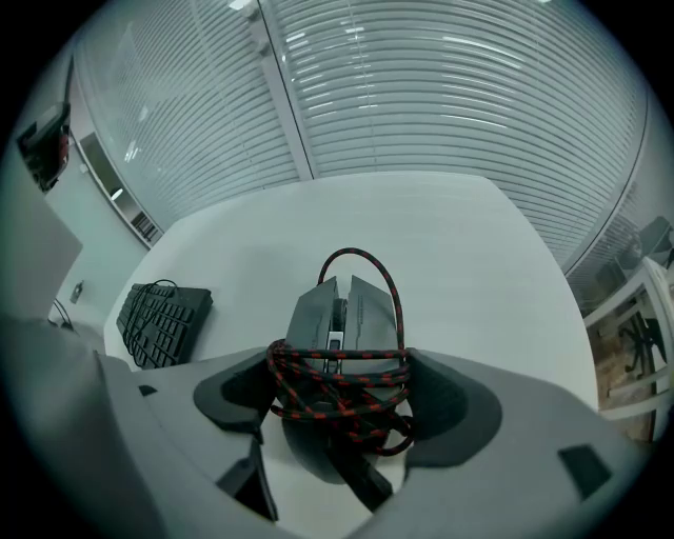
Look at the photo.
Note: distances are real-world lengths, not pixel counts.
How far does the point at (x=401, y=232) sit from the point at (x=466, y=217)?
10.6 centimetres
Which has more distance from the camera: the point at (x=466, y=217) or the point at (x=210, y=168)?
the point at (x=210, y=168)
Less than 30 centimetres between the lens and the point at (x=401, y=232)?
yes
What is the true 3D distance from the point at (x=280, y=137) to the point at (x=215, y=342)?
42.5 centimetres
